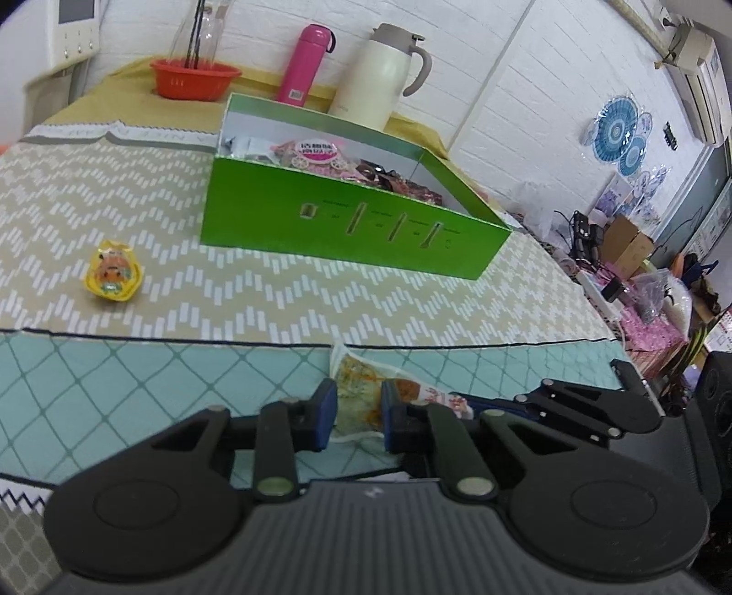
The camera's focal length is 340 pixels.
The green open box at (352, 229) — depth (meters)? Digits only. 0.26
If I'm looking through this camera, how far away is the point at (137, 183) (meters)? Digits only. 0.24
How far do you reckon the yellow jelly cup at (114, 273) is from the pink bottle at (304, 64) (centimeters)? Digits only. 61
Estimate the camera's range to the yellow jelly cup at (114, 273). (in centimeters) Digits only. 15
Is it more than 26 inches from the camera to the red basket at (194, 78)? no
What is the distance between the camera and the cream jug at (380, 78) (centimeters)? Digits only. 59
